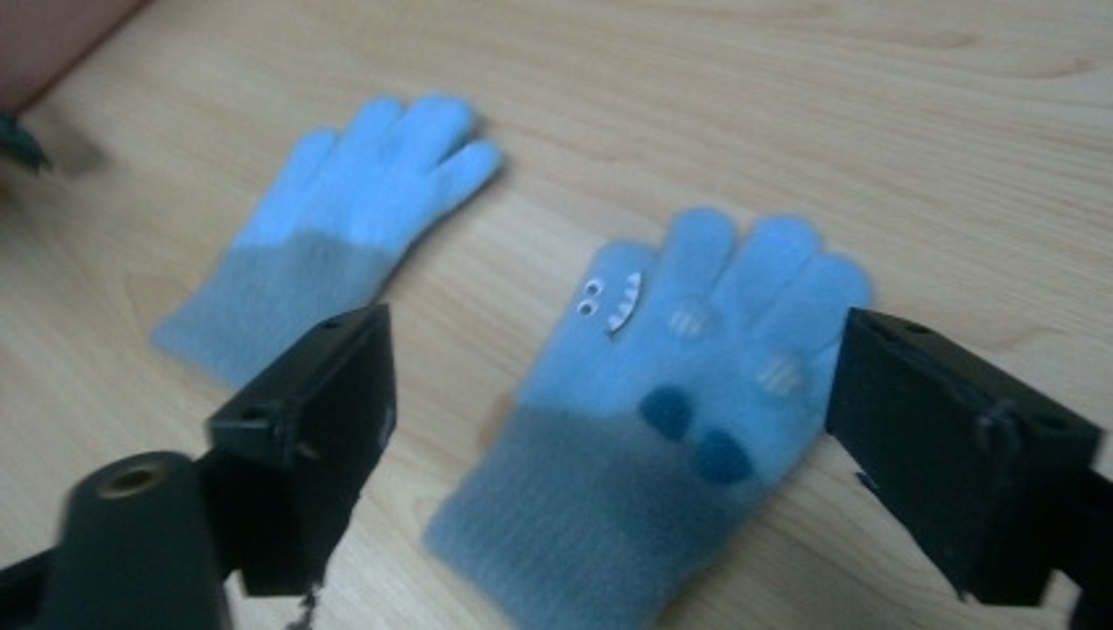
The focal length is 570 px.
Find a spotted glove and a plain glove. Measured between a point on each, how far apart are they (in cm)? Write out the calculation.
Spotted glove: pixel (670, 395), depth ≈ 15.9 cm
Plain glove: pixel (329, 224), depth ≈ 19.8 cm
Difference in the image plane ≈ 12.3 cm
Depth difference = 19.8 - 15.9 = 3.9 cm
Total distance = sqrt(difference in the image plane^2 + depth difference^2) = sqrt(12.3^2 + 3.9^2) = 12.9 cm
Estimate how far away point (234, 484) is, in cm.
6.5
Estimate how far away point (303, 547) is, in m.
0.068
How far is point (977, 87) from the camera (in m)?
0.184
